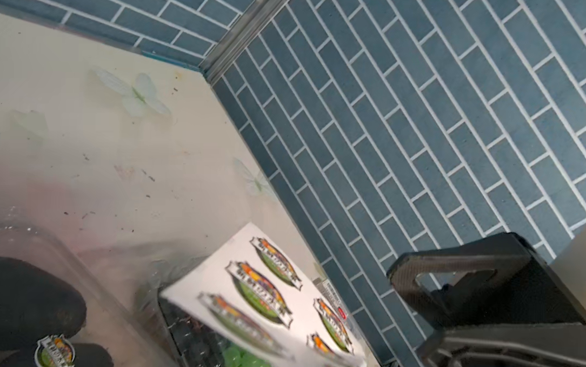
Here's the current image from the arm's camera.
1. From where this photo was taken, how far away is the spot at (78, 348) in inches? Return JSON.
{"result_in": 11.2}
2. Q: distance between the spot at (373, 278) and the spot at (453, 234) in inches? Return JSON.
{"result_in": 7.1}
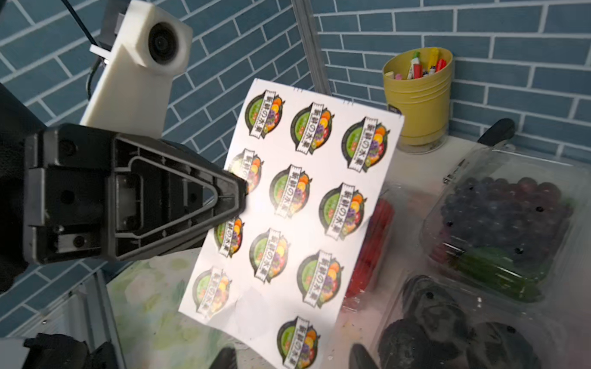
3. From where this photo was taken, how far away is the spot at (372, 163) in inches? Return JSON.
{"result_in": 5.1}
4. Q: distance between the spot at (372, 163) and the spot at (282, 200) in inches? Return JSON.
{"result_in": 1.8}
